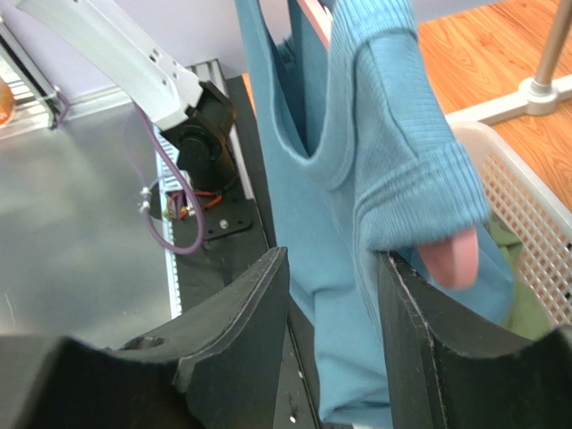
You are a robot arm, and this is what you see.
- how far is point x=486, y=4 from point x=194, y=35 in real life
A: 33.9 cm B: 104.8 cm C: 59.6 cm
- C
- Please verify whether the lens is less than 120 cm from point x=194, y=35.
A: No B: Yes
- B
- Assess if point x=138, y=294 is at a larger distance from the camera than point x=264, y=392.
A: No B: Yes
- B
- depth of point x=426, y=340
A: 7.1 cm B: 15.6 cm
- A
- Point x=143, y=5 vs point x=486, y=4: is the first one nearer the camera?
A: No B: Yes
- B
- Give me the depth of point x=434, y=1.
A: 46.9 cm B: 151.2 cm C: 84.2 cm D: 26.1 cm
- C
